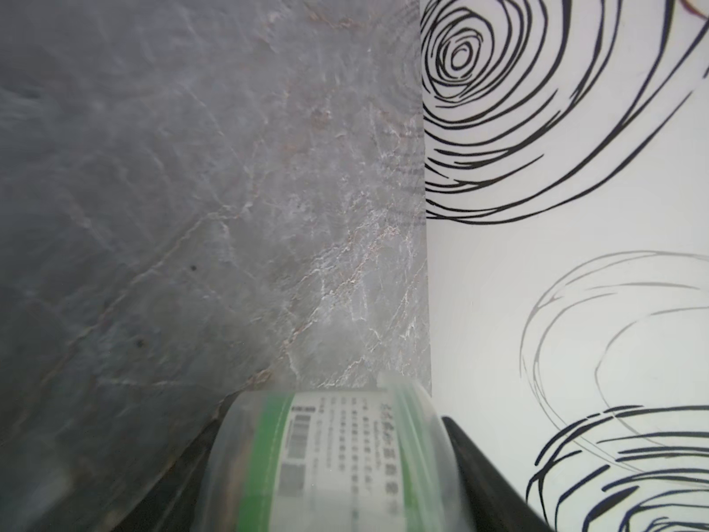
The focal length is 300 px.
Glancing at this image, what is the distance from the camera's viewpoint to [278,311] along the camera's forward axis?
0.13 meters

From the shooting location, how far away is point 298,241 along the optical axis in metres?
0.14

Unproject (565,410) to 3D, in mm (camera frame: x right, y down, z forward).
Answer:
(205, 132, 311)

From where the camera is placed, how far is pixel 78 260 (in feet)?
0.23

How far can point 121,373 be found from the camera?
7.9 cm

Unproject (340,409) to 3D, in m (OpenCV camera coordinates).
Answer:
(-0.004, 0.035, 0.077)

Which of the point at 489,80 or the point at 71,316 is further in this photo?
the point at 489,80

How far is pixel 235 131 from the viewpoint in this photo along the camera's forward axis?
0.11 metres

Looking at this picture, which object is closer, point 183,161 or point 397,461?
point 397,461

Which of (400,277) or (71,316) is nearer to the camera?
(71,316)

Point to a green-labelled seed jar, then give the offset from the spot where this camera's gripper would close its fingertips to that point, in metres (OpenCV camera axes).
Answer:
(328, 464), offset (0.001, -0.009, -0.028)

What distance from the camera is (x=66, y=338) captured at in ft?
0.23

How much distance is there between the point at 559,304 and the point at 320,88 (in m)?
0.28

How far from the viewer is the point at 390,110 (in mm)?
211

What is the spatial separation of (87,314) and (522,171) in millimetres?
318

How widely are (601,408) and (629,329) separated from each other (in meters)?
0.08

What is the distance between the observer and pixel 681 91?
0.22 m

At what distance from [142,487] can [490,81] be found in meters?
0.35
